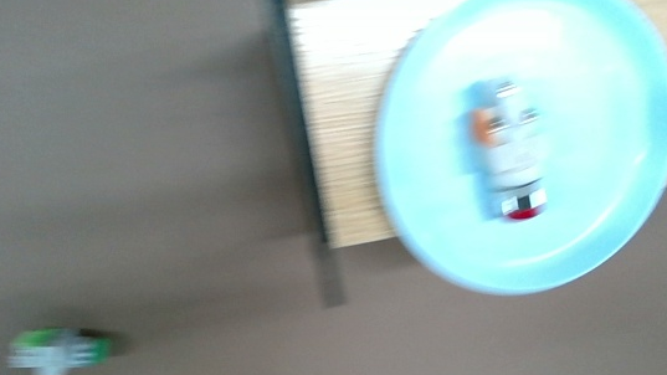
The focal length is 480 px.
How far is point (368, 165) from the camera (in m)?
0.292
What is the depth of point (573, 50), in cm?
28.6
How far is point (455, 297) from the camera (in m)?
0.506
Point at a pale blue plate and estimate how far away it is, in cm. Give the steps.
Pixel: (583, 50)
Edges: (463, 3), (594, 266)
Span in the image = √((594 - 463)² + (266 - 3)²) = 294 px
Actual span ≈ 18.5 cm
Distance = focal length · actual span / span in the image = 480 · 18.5 / 294 = 30.2 cm
